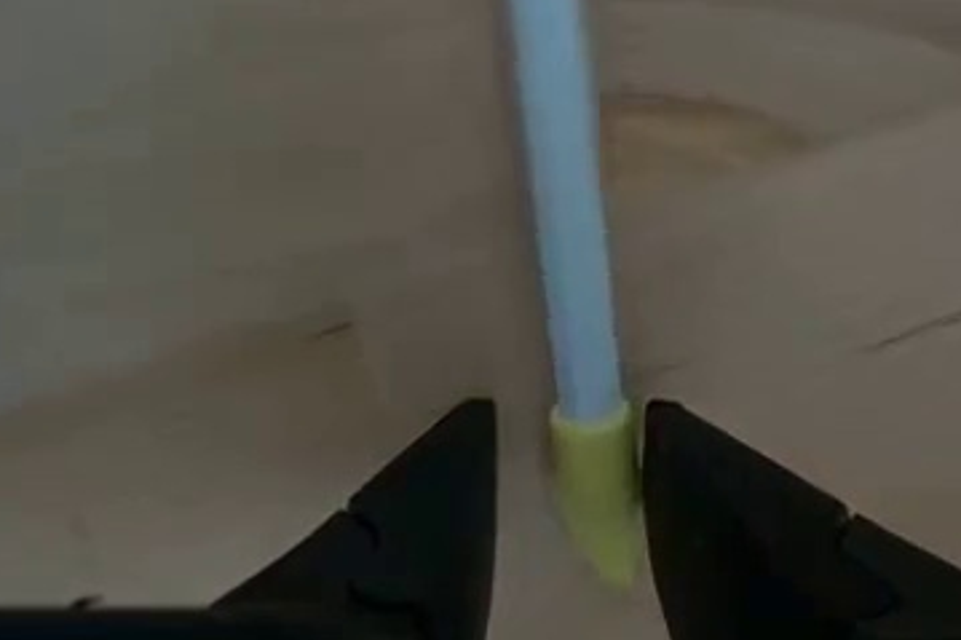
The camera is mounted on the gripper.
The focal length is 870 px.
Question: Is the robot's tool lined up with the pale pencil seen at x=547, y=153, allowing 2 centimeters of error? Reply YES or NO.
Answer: NO

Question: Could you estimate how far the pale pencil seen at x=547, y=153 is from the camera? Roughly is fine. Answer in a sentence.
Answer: The distance between the lens and the pale pencil seen at x=547, y=153 is 10 centimeters.

